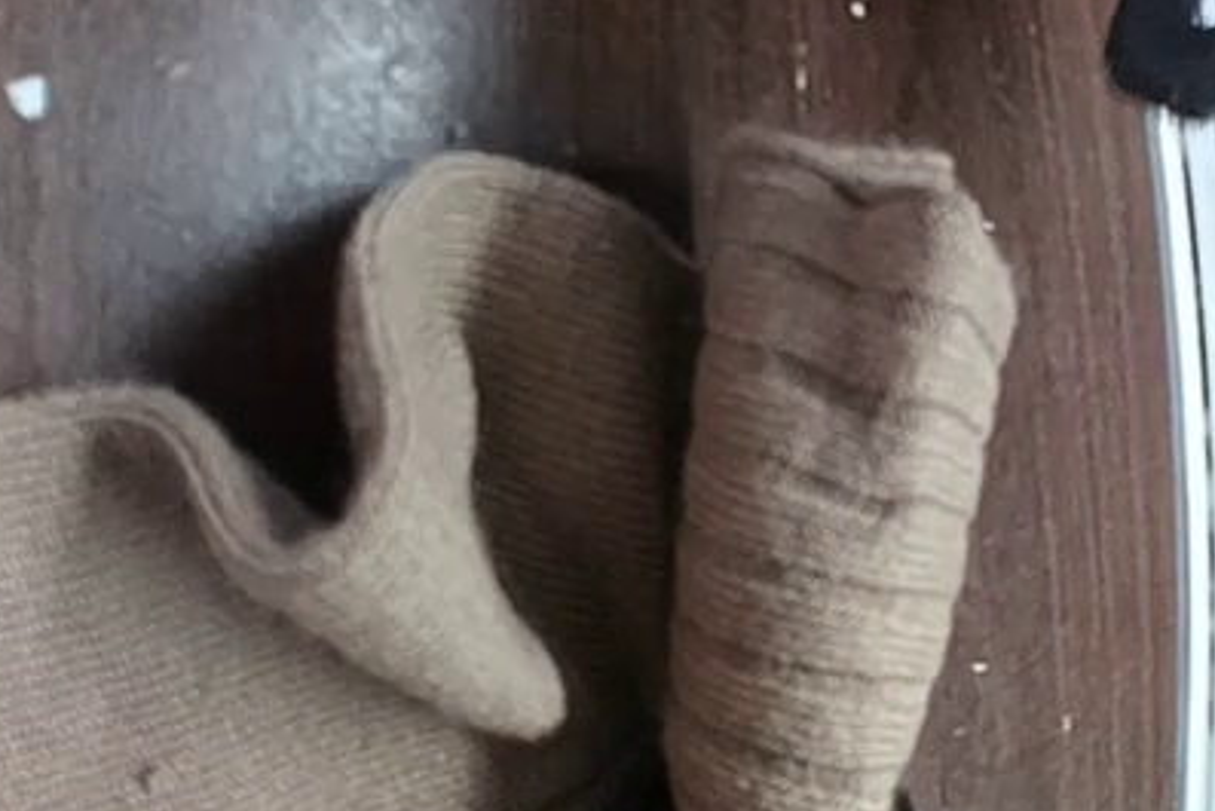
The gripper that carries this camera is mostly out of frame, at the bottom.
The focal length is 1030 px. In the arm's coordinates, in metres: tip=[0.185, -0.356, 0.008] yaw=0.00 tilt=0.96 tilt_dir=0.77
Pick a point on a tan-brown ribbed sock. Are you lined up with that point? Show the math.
Tan-brown ribbed sock: pixel (855, 283)
Where the gripper would land, going straight down: (719, 781)
Offset right in the picture ~ -0.015 m (measured in the arm's xy plane; from this camera angle, the point appears right of the landing spot)
Offset up in the picture ~ 0.047 m
Picture right, in the arm's axes = (cos(yaw), sin(yaw)) = (cos(0.00), sin(0.00)) = (1.000, 0.000)
Picture up, in the arm's axes = (-sin(yaw), cos(yaw)) = (0.000, 1.000)
Move = offset right * picture right + offset up * picture up = -0.015 * (1.000, 0.000) + 0.047 * (0.000, 1.000) = (-0.015, 0.047) m
Target = tip + move = (0.185, -0.356) + (-0.015, 0.047) = (0.170, -0.309) m
Distance to move = sqrt((-0.015)**2 + 0.047**2) = 0.049 m
Lined up (within 0.02 m)? 0.049 >= 0.02, so no
